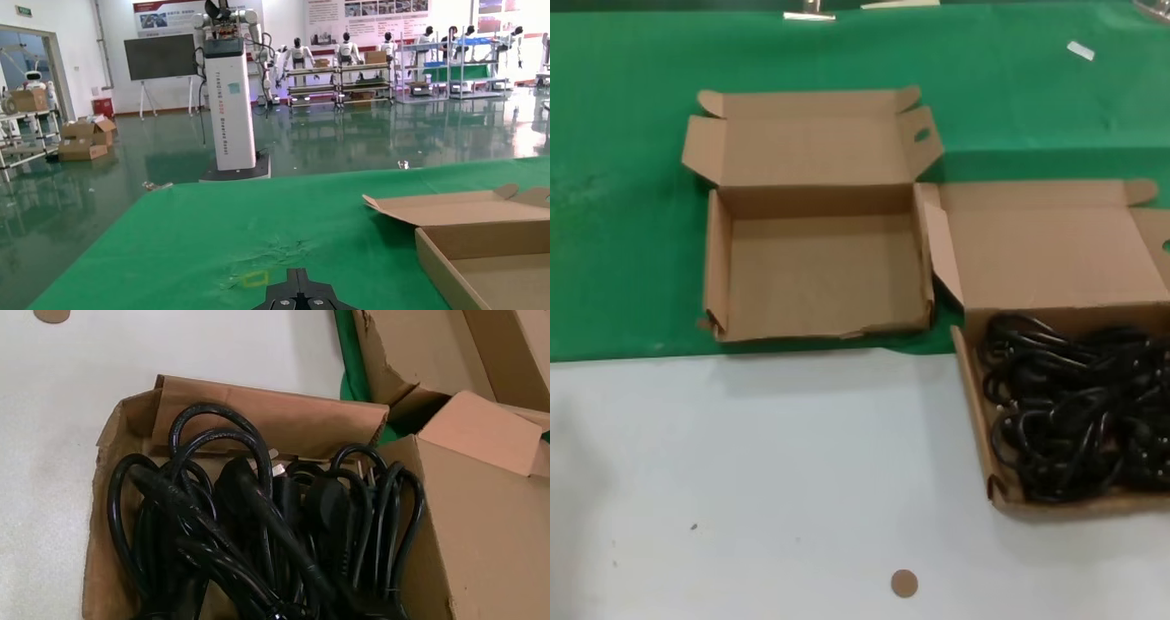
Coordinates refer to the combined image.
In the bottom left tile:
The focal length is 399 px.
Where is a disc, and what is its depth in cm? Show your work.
Location: (52, 310)
Endpoints: (33, 310), (70, 310)
Size in the image = 70 - 33 = 37 px
Real size ≈ 2.7 cm
Depth = focal length · real size / size in the image = 399 · 2.7 / 37 = 29.1 cm
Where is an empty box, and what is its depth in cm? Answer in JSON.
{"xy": [426, 319], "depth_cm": 45.4}
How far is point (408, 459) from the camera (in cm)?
30.5
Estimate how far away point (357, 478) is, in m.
0.266
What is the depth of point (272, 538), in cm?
16.3
